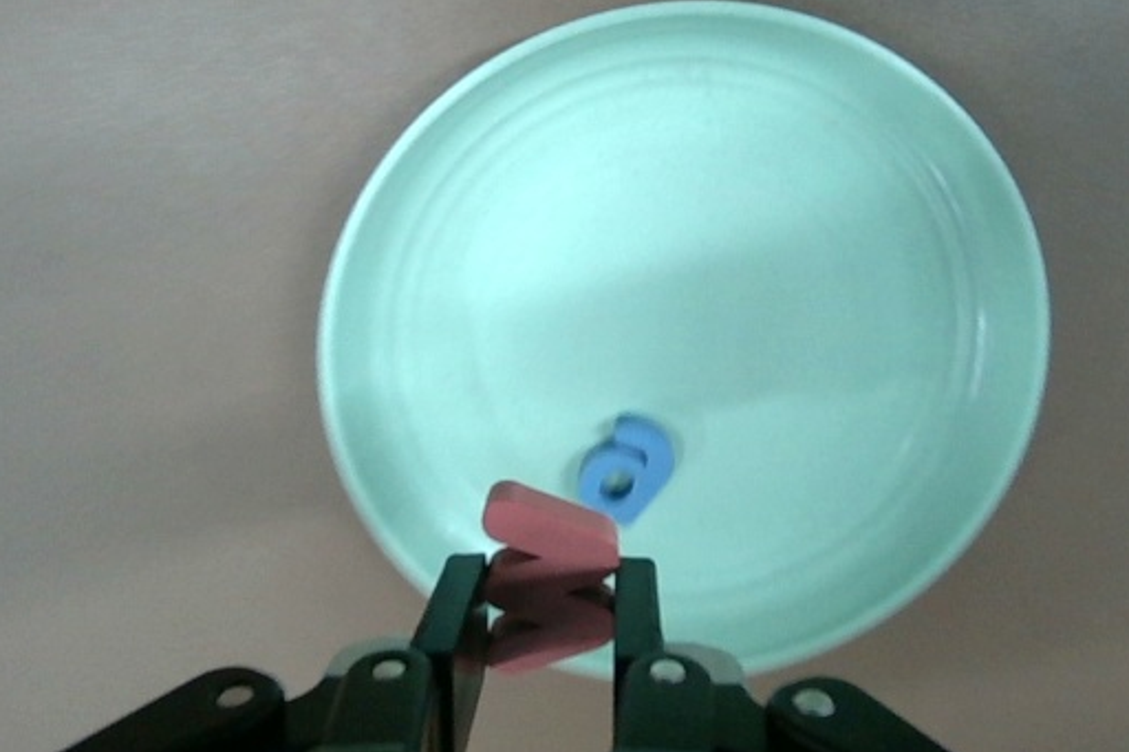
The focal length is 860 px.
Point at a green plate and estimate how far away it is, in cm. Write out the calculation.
Location: (715, 221)
Edges: (342, 236), (1036, 405)
Size in the image = sqrt((1036 - 342)^2 + (405 - 236)^2) = 714 px
Real size: about 19.6 cm
Depth = focal length * real size / size in the image = 860 * 19.6 / 714 = 23.6 cm
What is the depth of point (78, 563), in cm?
27.5
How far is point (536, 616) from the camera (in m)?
0.15
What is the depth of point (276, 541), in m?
0.28
